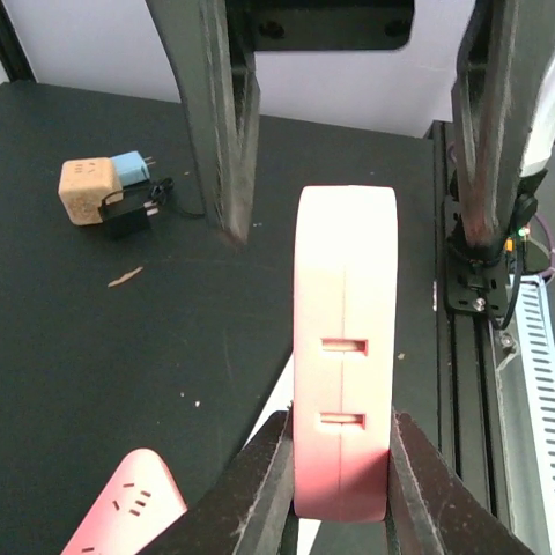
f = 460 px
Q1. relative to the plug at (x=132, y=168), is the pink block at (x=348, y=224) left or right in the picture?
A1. Right

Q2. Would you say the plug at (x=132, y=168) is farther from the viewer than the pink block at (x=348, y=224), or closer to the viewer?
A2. Farther

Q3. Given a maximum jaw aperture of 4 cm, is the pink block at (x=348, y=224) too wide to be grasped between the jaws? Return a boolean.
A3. False

